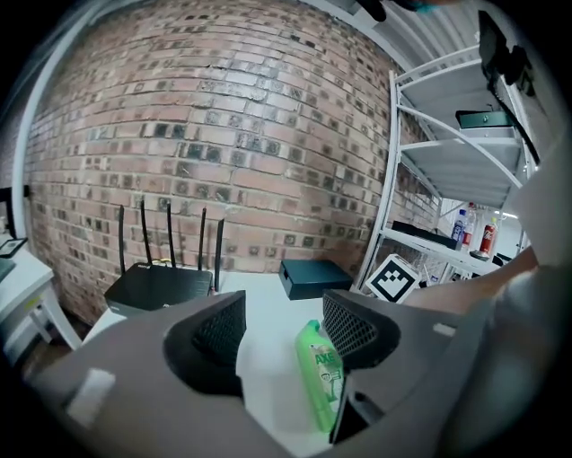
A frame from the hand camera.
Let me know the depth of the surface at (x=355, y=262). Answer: approximately 65.5 cm
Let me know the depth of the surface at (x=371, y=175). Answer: approximately 55.4 cm
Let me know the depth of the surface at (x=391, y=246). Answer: approximately 72.1 cm
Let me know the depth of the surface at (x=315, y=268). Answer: approximately 49.5 cm
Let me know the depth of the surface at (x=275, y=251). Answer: approximately 50.1 cm
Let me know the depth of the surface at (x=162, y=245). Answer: approximately 37.3 cm
